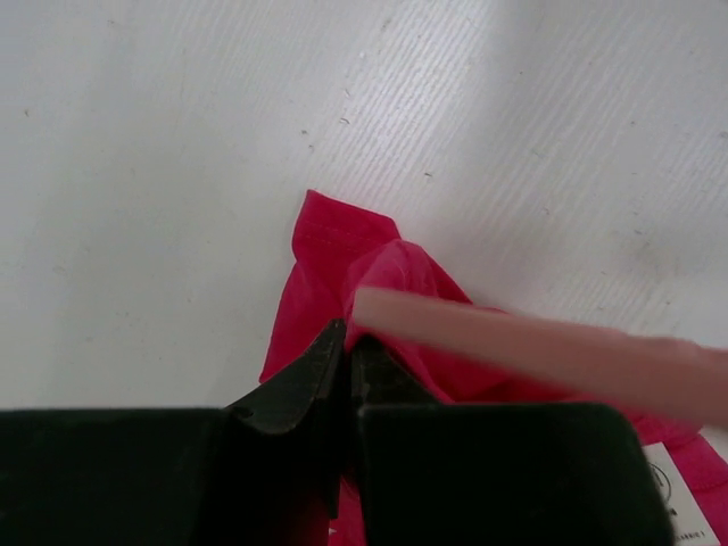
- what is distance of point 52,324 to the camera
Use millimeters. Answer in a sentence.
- Seen from the camera, point 52,324 lies at a depth of 236 mm.
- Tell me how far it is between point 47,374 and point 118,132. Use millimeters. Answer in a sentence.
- A straight line from point 47,374 to point 118,132 would be 138 mm long.
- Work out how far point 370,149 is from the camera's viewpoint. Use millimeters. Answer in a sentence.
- The distance between the lens and point 370,149 is 201 mm.
